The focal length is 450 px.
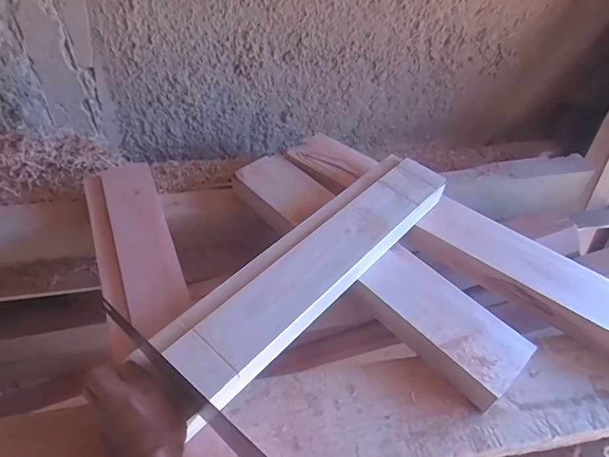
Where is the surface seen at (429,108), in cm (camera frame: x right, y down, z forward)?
(30.1, -28.9, 108.1)

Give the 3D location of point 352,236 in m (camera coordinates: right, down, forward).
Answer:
(0.069, 0.011, 0.649)

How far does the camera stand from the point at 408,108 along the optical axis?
1054 mm

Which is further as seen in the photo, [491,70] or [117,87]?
[491,70]

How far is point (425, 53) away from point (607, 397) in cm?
71.1

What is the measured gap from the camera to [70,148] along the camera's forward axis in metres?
0.844

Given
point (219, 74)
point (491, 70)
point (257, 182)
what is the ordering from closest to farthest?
point (257, 182) < point (219, 74) < point (491, 70)

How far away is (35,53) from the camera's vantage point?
773 mm

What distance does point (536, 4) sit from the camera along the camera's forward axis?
94.2 cm

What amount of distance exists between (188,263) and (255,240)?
13.5 centimetres

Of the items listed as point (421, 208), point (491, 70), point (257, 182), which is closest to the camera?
point (421, 208)

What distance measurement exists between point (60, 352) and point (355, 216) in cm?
67.5

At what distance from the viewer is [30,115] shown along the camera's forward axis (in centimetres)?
83.4

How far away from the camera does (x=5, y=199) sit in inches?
32.22

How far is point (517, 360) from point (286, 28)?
0.686 meters

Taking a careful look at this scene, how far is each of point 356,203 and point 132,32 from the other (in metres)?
0.504

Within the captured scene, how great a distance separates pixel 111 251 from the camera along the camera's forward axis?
67.4 centimetres

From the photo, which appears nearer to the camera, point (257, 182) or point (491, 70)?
point (257, 182)

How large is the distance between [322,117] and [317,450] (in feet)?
2.304

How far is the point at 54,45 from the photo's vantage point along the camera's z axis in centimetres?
77.7

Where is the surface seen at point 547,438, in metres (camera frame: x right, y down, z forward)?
(0.315, 0.271, 0.579)

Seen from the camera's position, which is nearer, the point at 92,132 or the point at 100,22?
the point at 100,22

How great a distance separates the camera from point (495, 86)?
1056mm
